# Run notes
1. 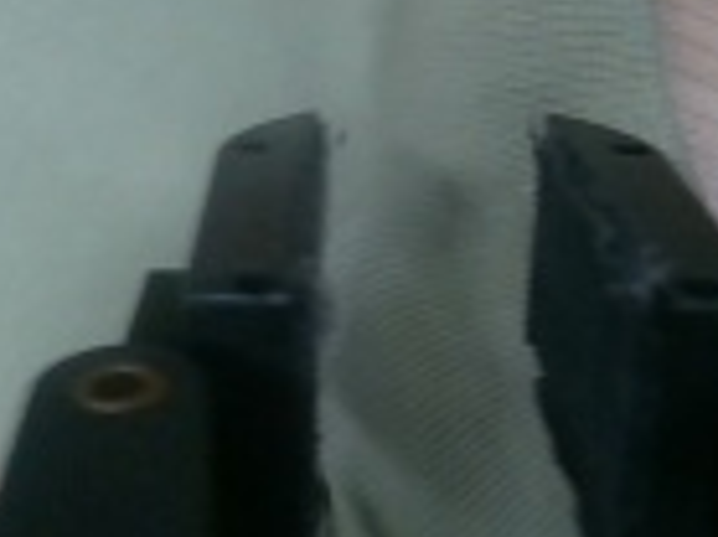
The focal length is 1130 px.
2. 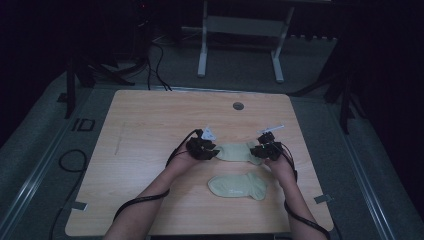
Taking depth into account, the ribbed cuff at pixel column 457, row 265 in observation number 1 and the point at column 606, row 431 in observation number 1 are 2.6 cm apart.
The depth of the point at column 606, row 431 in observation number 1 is 8.1 cm.
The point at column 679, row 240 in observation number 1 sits 7.9 cm from the camera.
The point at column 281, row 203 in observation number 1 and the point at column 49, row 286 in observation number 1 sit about 3.5 cm from each other.
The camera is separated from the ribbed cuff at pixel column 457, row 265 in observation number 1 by 10.3 cm.
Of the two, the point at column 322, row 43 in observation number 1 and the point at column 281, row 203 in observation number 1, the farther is the point at column 322, row 43 in observation number 1.
